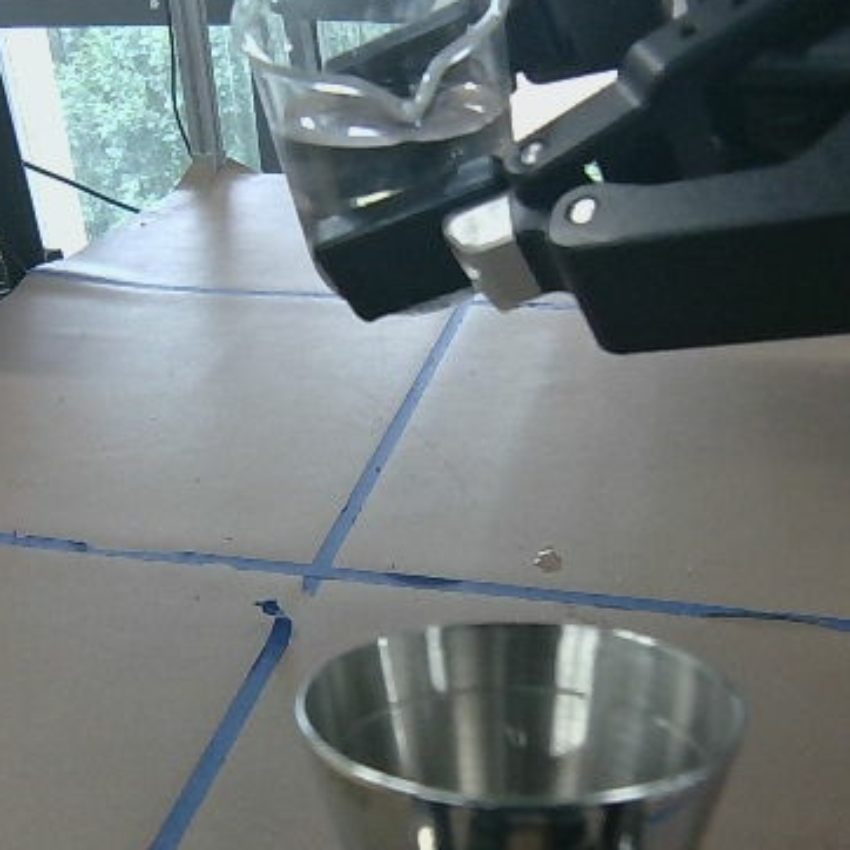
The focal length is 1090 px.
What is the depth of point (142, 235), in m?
1.094
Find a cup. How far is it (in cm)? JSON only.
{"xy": [407, 104], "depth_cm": 20.0}
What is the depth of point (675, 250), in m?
0.175
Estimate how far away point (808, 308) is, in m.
0.177
